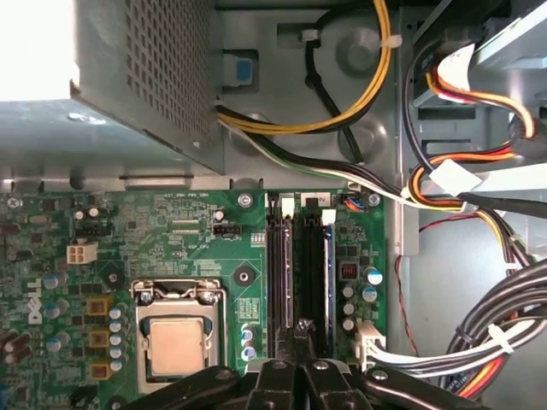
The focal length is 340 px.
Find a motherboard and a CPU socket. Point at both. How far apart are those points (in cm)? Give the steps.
Motherboard: at (139, 289), depth: about 18.9 cm
CPU socket: at (181, 324), depth: about 18.7 cm
Difference across the image: about 3.0 cm
Depth difference = 18.9 - 18.7 = 0.2 cm
Straight-line distance = sqrt(difference across the image^2 + depth difference^2) = sqrt(3.0^2 + 0.2^2) = 3.0 cm
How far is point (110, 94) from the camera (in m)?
0.061
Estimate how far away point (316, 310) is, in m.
0.176
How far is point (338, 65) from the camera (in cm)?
20.0
